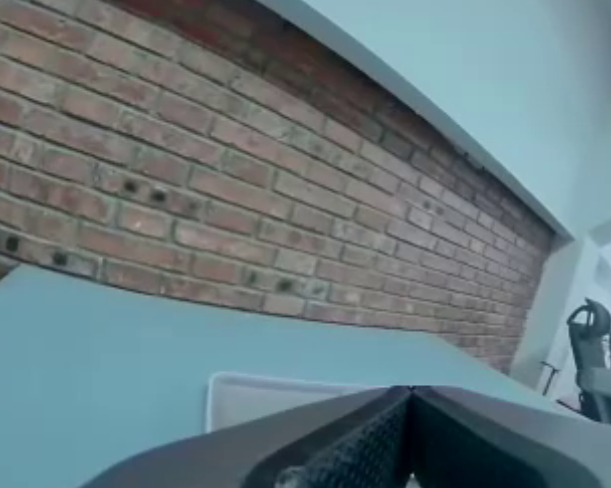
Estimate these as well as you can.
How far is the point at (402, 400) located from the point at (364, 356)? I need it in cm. 64.2 centimetres
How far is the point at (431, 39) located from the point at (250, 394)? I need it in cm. 86.8 centimetres
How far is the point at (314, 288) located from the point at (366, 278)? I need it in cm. 17.0 centimetres
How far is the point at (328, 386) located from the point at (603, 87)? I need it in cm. 218.4 centimetres
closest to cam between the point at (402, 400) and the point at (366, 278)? the point at (402, 400)
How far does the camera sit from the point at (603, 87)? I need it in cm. 112.0 centimetres
